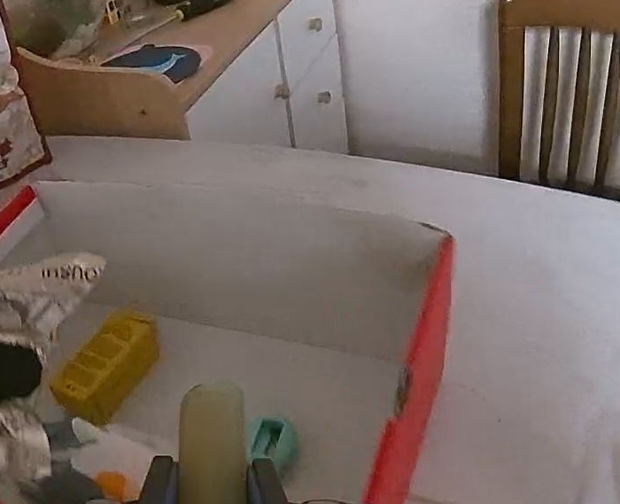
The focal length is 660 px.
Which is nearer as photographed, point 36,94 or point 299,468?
point 299,468

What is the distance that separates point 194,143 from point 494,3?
0.68 metres

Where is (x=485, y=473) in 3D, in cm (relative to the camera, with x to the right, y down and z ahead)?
(10.1, 12.0, 34.6)

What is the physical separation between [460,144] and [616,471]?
98.2cm

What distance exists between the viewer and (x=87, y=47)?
812mm

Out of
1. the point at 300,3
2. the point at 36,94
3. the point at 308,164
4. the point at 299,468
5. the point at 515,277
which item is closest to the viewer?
the point at 299,468

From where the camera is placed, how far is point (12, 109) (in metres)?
0.59

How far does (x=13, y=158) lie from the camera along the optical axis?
61.3cm

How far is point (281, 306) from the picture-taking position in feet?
1.35

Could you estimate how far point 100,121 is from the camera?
68.1cm

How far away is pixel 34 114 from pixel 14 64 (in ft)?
0.20

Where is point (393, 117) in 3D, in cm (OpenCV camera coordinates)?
(16.6, -26.1, 126.7)

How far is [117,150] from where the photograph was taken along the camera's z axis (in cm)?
65.3

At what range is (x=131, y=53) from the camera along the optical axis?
30.59 inches

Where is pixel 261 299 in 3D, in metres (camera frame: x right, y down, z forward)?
(-0.030, 0.030, 0.414)

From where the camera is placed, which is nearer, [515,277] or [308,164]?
[515,277]

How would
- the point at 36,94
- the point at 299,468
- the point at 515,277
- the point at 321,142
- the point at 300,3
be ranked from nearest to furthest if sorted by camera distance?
the point at 299,468 → the point at 515,277 → the point at 36,94 → the point at 300,3 → the point at 321,142

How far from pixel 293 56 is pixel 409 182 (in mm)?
472

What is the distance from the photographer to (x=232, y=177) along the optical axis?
591 mm

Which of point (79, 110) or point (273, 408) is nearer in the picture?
point (273, 408)

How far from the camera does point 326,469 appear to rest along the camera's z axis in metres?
0.35

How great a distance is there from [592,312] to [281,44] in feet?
2.03

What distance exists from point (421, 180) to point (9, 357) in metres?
0.43
